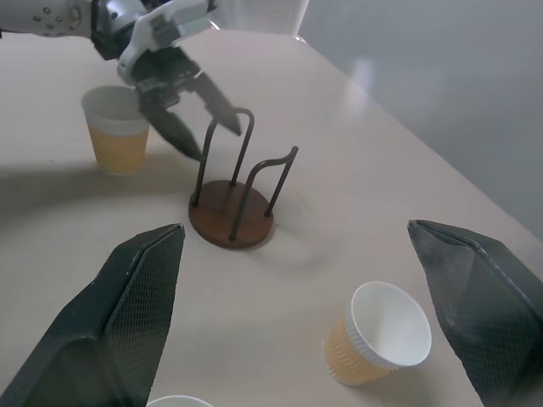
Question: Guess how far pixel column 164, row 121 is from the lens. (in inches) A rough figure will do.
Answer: 13 inches

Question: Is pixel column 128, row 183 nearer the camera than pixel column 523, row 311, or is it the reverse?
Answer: pixel column 523, row 311

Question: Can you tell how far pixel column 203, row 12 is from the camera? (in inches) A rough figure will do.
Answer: 11 inches

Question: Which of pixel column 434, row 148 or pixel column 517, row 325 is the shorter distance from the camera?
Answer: pixel column 517, row 325

